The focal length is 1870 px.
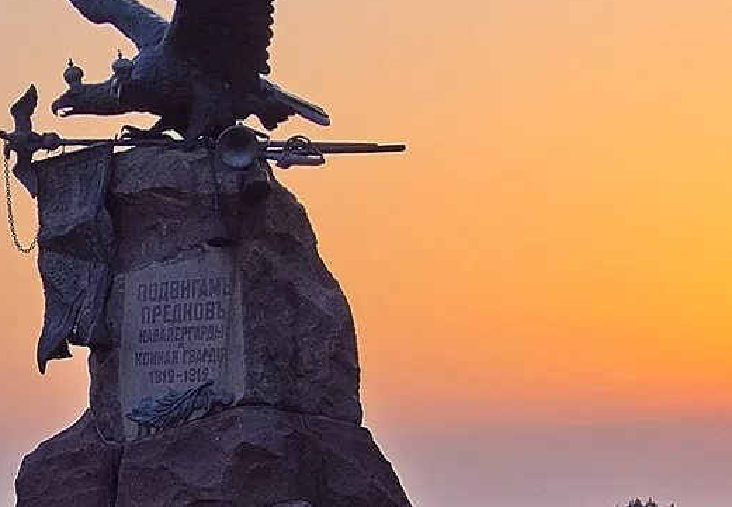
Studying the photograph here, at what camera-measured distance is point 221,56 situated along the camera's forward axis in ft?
43.7

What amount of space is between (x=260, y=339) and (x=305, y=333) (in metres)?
0.41

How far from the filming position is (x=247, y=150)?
42.1 ft

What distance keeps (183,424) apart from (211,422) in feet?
0.82

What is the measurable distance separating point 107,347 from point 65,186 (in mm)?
1291

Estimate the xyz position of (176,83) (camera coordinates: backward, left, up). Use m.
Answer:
(-13.38, 1.35, 1.21)

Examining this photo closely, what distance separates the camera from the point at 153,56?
1343cm

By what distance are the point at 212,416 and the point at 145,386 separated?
2.33 feet

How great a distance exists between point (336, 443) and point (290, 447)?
0.64 meters

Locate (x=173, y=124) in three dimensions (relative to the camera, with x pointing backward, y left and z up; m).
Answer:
(-13.76, 1.41, 0.95)

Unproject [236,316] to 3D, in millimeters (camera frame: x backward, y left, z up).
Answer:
(-12754, 879, -429)

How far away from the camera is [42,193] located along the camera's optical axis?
45.2 feet

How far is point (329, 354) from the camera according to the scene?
43.0 feet

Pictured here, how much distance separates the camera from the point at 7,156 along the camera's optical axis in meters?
13.9

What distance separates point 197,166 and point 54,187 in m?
1.29

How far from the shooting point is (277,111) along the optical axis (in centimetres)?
1356

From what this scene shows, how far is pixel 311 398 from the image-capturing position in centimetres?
1295

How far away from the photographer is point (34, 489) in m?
13.1
